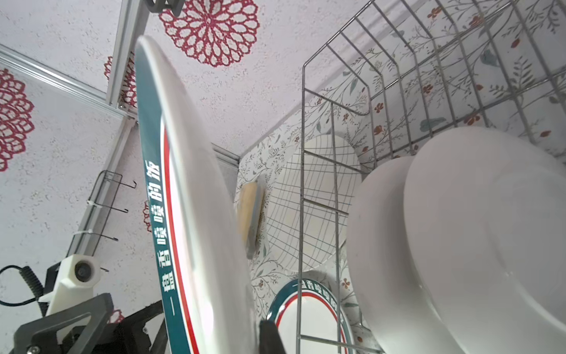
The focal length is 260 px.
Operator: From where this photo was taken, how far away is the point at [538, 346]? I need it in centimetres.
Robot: Its depth is about 14.8 cm.
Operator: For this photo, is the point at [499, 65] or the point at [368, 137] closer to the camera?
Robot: That would be the point at [499, 65].
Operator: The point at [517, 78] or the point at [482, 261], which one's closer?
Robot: The point at [482, 261] is nearer.
